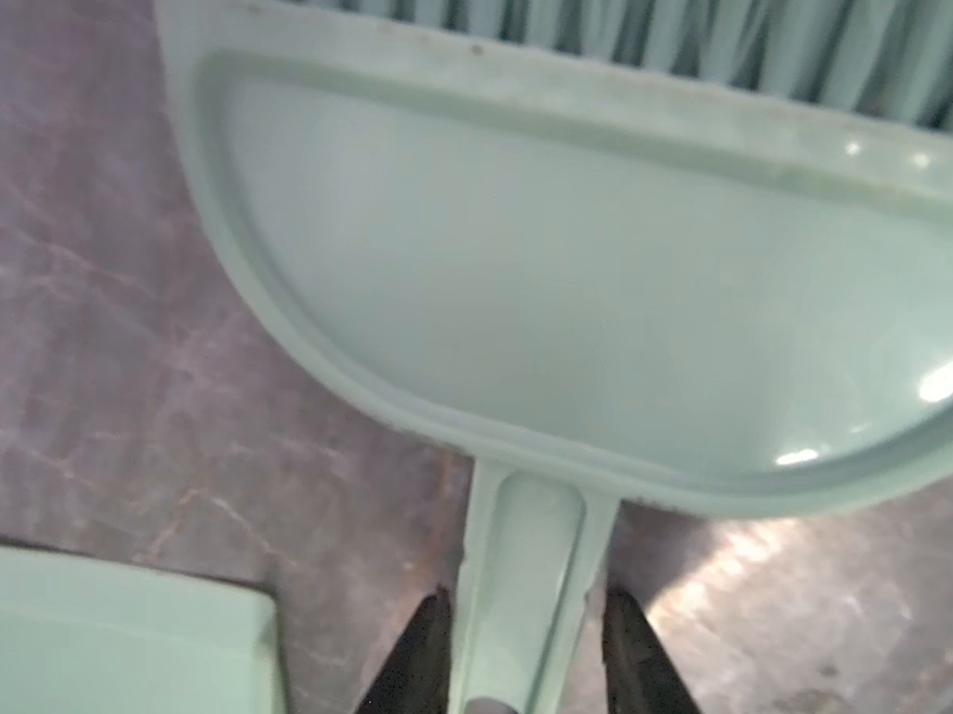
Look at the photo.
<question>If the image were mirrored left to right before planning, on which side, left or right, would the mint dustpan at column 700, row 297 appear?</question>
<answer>left</answer>
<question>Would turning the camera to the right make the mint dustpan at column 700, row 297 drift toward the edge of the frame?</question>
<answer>no</answer>
